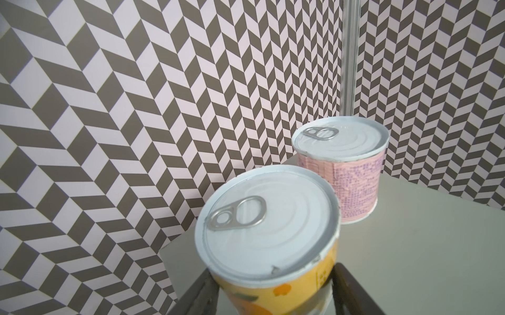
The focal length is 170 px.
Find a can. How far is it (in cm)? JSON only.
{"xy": [267, 231], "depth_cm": 7.9}
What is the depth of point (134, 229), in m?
0.25
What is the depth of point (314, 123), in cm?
17.2
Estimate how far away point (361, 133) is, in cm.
14.2
